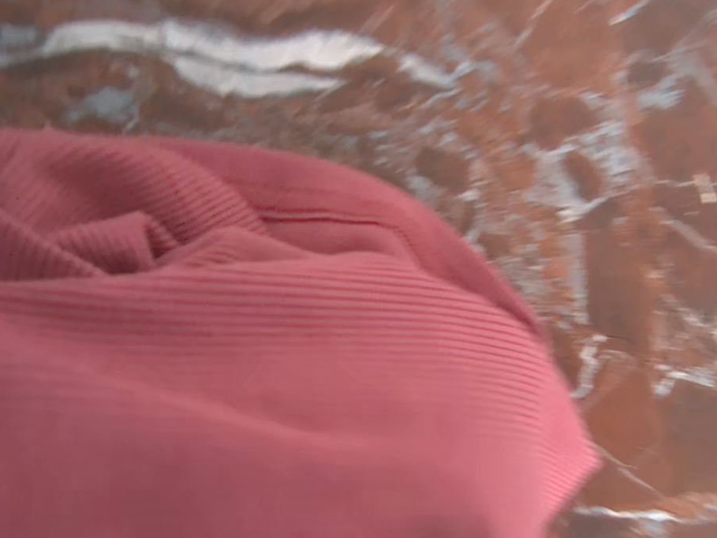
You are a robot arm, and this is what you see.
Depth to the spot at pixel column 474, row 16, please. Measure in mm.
189 mm.
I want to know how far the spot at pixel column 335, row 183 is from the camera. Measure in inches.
6.2 in.
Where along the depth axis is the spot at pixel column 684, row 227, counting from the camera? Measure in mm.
192 mm.
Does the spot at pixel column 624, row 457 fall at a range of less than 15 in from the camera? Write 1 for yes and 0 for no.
1
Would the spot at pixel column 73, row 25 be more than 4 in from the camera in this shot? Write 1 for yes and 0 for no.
1
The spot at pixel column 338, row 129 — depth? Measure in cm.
17.5 cm.
